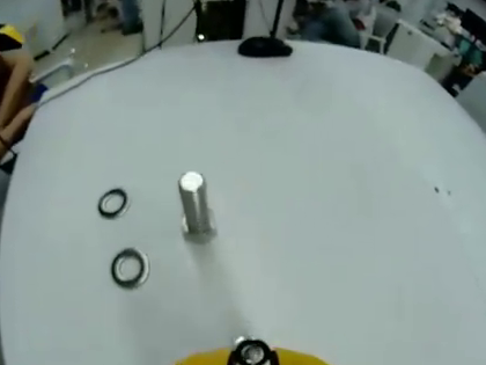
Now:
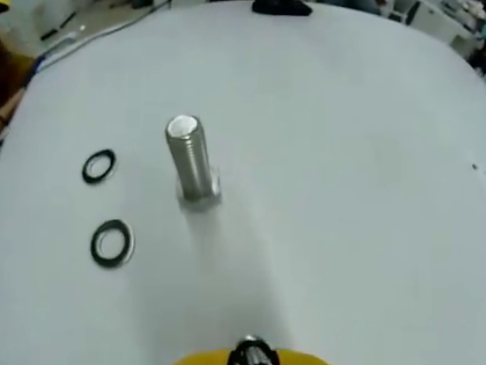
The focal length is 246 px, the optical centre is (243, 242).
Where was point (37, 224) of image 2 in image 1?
[56, 250]
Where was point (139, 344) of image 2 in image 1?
[154, 349]
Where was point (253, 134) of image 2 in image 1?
[242, 178]
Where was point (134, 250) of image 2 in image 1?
[149, 274]
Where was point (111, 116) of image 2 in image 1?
[119, 156]
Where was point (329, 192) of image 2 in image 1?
[303, 225]
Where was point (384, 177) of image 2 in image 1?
[351, 209]
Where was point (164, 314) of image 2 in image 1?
[175, 324]
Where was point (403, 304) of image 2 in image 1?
[368, 311]
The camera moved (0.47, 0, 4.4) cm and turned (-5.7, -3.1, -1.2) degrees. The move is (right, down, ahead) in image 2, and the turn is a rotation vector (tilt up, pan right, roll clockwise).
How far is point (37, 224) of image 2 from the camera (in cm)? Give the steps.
Same point in image 1: (56, 250)
Lens distortion: too large to triangulate
Estimated depth: about 15.7 cm
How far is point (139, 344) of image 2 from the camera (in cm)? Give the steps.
Same point in image 1: (154, 349)
Lens distortion: too large to triangulate
Estimated depth: about 13.5 cm
